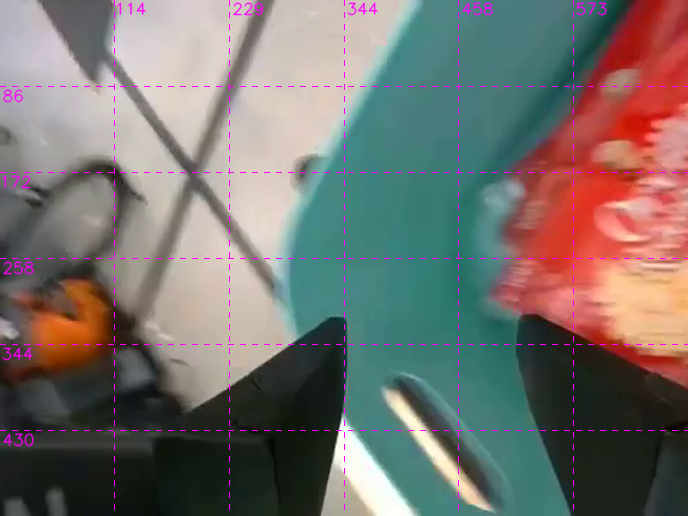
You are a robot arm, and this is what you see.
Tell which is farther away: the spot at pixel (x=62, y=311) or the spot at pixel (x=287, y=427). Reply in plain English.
Measured from the camera, the farther of the spot at pixel (x=62, y=311) and the spot at pixel (x=287, y=427) is the spot at pixel (x=62, y=311).
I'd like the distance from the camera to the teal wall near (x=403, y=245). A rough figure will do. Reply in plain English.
The range from the camera to the teal wall near (x=403, y=245) is 0.2 metres.
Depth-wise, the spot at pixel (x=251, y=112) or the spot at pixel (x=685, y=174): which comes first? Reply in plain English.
Of the spot at pixel (x=251, y=112) and the spot at pixel (x=685, y=174), nearest the camera position is the spot at pixel (x=685, y=174).
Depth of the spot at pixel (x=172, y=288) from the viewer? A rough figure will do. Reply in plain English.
Along the camera's viewing axis, the spot at pixel (x=172, y=288) is 2.2 metres out.
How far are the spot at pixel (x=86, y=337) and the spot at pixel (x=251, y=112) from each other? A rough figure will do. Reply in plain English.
In the real scene, the spot at pixel (x=86, y=337) and the spot at pixel (x=251, y=112) are separated by 1.5 metres, point to point.
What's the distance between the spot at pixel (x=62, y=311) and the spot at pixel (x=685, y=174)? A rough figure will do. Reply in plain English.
Between the spot at pixel (x=62, y=311) and the spot at pixel (x=685, y=174), the distance is 2.7 metres.
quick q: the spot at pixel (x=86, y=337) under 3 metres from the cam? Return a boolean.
True
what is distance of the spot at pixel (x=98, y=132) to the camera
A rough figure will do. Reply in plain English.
The spot at pixel (x=98, y=132) has a depth from the camera of 2.4 metres.
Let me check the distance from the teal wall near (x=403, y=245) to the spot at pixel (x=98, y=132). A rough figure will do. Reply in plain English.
The actual distance between the teal wall near (x=403, y=245) and the spot at pixel (x=98, y=132) is close to 2.6 metres.
